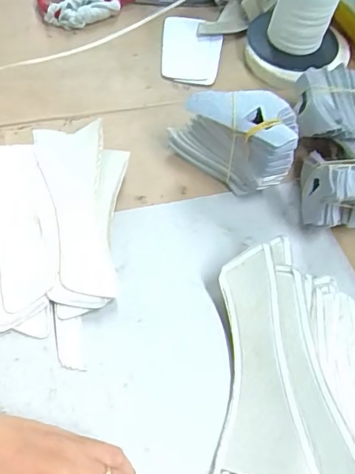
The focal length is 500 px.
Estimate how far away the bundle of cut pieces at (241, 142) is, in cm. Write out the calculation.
Endpoints: (168, 140), (298, 140)
True span ≈ 10.6 cm
Apparent span = 298 − 168 = 130 px
Depth = focal length × true span / apparent span = 500 × 10.6 / 130 = 40.8 cm
